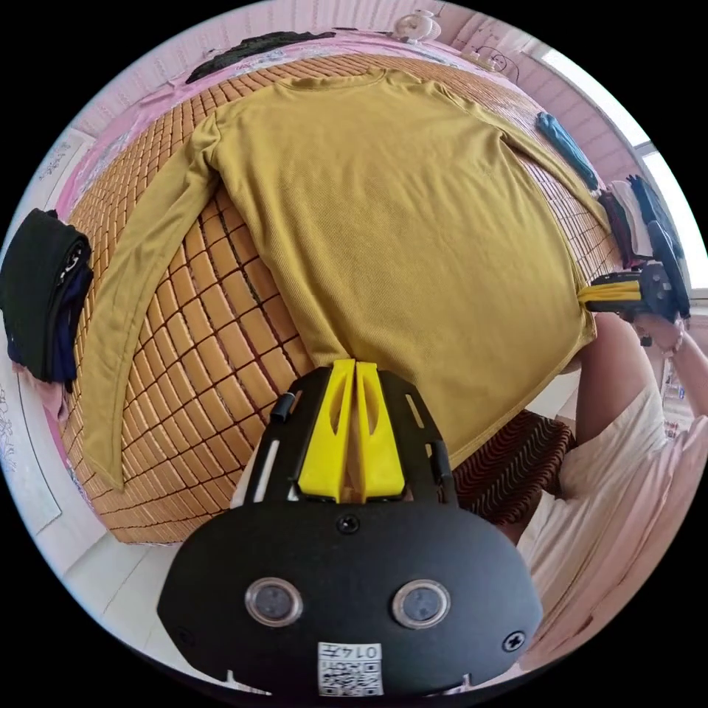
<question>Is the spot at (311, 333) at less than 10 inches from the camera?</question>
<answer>yes</answer>
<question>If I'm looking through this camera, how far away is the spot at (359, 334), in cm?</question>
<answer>19.8 centimeters</answer>
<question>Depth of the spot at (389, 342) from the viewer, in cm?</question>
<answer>20.1 centimeters</answer>
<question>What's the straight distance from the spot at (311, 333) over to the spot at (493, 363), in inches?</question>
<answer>8.2 inches</answer>
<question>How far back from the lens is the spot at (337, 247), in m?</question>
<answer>0.190 meters</answer>
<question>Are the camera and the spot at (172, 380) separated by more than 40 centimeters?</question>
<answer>no</answer>
